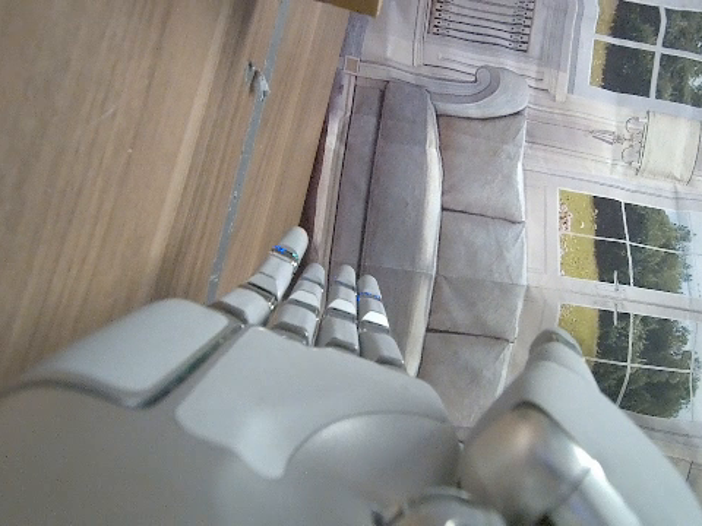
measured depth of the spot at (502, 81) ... 55.9cm.
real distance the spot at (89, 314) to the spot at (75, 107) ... 8.1cm.
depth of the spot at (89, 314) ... 16.0cm.
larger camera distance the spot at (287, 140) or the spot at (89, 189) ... The spot at (287, 140).
